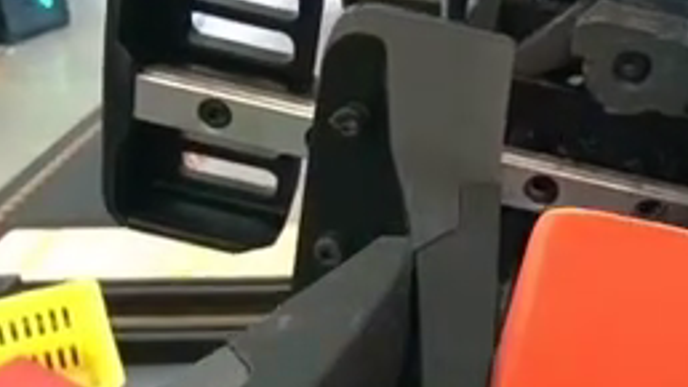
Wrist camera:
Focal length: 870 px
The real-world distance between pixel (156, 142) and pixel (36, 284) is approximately 0.501 metres.
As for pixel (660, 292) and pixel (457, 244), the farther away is pixel (457, 244).
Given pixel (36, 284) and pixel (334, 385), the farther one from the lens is pixel (36, 284).
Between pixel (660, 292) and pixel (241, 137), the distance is 0.112 metres.
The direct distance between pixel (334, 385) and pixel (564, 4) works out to 0.109 metres.
